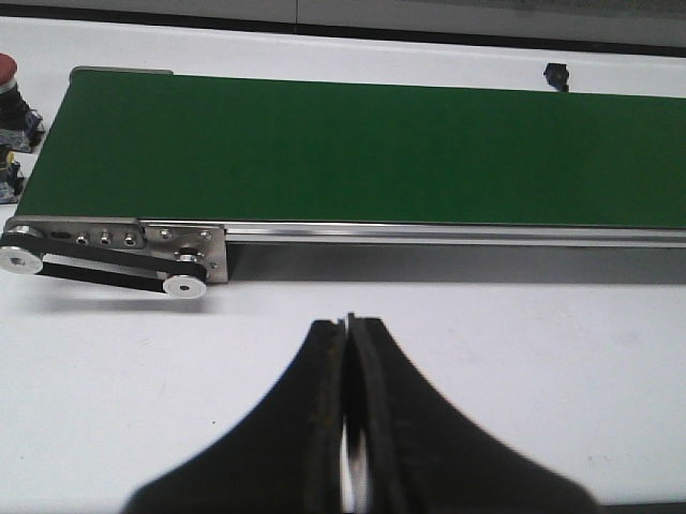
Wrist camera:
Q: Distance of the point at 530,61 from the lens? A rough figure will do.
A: 61 centimetres
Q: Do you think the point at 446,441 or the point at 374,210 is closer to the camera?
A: the point at 446,441
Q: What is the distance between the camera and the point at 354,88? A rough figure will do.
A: 44 centimetres
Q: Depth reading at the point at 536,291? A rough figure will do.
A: 42 centimetres
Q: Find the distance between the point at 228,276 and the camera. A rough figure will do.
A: 40 centimetres
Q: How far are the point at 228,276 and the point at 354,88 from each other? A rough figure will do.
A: 19 centimetres
